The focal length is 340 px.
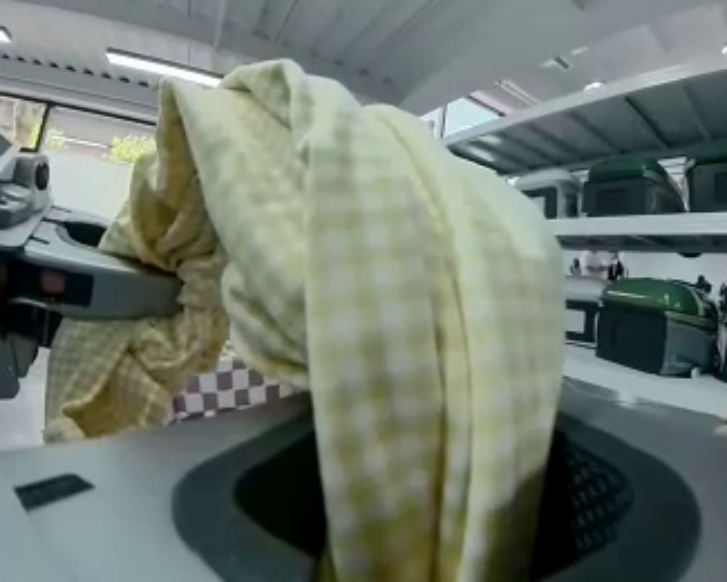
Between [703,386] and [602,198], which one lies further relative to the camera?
[602,198]

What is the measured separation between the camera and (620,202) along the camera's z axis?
32.41 inches

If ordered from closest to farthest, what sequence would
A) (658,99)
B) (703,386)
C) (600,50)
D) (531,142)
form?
(703,386)
(658,99)
(531,142)
(600,50)

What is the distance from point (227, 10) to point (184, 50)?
32.34 inches

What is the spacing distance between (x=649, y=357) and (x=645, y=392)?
0.108 m

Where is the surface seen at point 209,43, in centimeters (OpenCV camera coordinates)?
(-125.9, -176.7, 210.7)

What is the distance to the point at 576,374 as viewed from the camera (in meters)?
0.831

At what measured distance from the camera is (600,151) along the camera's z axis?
1.149 meters

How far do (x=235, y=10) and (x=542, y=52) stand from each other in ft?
7.034

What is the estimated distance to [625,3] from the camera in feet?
3.035

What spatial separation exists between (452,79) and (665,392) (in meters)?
2.441

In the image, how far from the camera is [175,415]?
1.395 meters

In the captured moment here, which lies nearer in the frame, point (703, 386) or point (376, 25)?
point (703, 386)

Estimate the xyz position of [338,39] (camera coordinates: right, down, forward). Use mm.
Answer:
(-273, -1887, 2177)

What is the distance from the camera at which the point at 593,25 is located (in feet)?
3.668

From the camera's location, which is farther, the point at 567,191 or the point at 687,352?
the point at 567,191

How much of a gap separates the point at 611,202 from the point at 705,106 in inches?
17.66

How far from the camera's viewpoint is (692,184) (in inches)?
23.02

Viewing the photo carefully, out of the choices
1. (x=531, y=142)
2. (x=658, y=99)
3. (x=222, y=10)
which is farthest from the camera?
(x=222, y=10)

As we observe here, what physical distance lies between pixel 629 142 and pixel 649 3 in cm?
76.7

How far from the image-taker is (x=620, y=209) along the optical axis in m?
0.824

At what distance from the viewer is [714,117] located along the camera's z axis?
0.621m

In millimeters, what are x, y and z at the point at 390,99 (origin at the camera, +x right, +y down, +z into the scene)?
(192, -1751, 2801)
